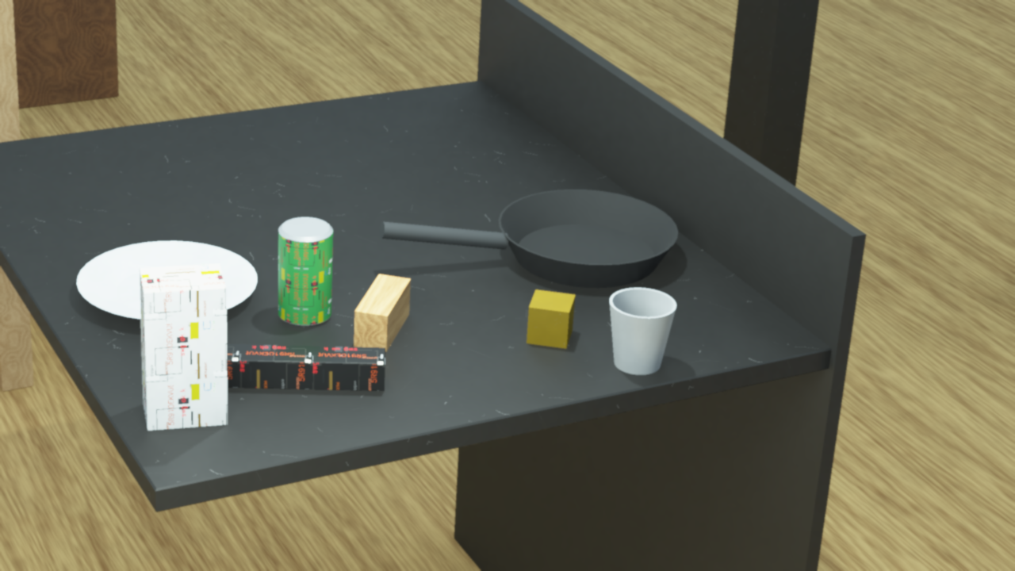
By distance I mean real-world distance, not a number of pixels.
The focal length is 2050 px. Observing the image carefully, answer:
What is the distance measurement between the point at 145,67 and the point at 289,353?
3.57 meters

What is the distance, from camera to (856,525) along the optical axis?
3848 millimetres

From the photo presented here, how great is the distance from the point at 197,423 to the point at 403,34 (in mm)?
3974

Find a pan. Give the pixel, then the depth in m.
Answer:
(568, 236), 2.797 m

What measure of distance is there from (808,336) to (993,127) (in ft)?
10.98

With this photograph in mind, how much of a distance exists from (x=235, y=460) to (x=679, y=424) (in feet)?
2.87

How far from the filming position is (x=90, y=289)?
2551 mm

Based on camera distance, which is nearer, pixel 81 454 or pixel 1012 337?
pixel 81 454

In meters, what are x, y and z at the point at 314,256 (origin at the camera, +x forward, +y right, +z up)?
(2.484, -0.234, 0.035)

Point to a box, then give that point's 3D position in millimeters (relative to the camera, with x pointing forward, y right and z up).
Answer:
[184, 346], at (2248, -354, -67)

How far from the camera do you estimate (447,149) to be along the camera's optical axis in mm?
3061

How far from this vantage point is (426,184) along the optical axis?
9.646 feet

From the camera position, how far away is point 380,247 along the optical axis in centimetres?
274.2

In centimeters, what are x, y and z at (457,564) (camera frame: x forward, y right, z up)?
(366.0, -9.0, -49.8)

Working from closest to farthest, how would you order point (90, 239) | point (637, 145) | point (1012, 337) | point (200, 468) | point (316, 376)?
point (200, 468) < point (316, 376) < point (90, 239) < point (637, 145) < point (1012, 337)

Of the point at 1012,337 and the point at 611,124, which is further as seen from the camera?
the point at 1012,337

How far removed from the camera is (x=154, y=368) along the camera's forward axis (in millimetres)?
2252

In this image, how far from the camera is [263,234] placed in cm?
276.0

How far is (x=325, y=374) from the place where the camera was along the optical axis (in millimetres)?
2380
